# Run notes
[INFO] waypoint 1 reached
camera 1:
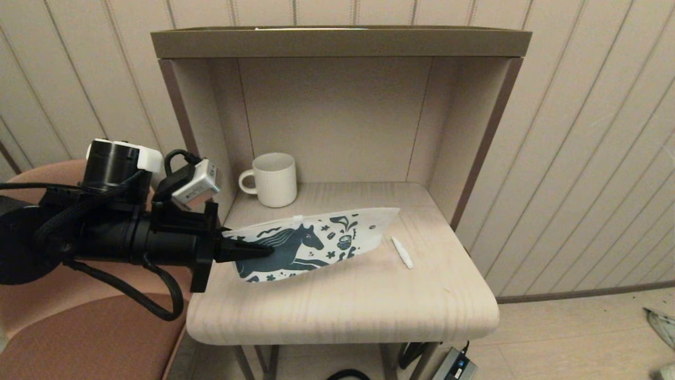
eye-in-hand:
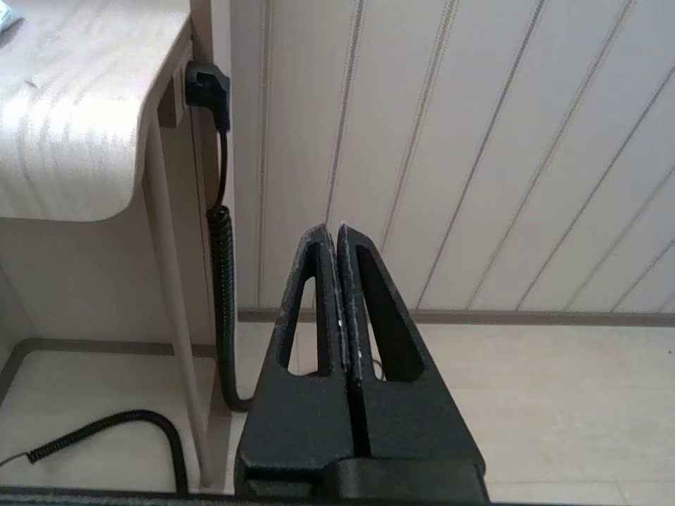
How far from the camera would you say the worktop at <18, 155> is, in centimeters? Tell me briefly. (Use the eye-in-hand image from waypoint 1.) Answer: Roughly 24.1 centimetres.
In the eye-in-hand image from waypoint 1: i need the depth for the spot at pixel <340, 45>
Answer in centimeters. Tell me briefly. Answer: 62.7 centimetres, roughly.
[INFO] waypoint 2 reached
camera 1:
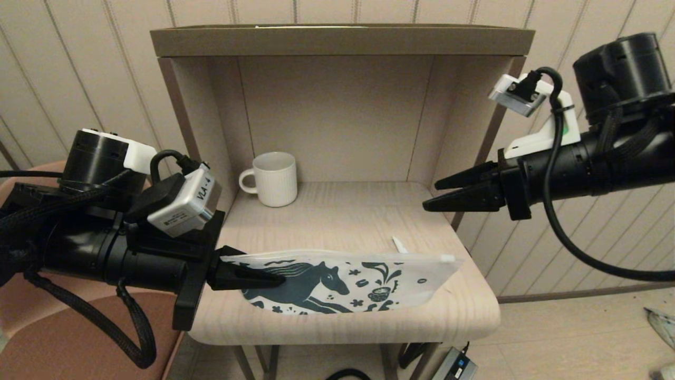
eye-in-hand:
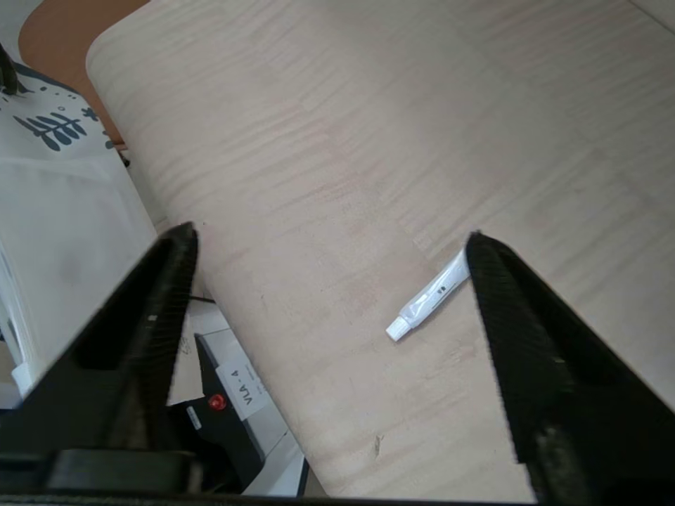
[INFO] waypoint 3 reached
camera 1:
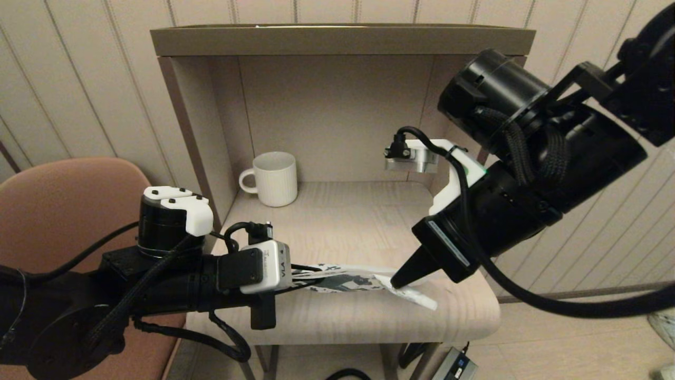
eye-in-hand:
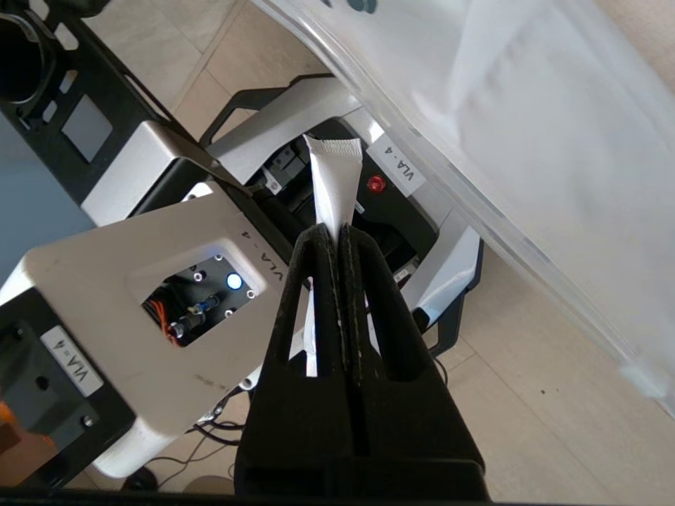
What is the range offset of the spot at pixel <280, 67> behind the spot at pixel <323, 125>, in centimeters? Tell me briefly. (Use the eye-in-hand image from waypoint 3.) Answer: The spot at pixel <280, 67> is 25.7 centimetres farther back.
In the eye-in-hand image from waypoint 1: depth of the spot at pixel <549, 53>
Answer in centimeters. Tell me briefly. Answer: It's roughly 66.9 centimetres from the lens.
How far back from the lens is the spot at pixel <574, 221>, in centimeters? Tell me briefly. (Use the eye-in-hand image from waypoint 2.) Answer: About 27.3 centimetres from the camera.
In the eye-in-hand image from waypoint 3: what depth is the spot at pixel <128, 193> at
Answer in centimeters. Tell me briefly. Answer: I'd estimate 47.3 centimetres.
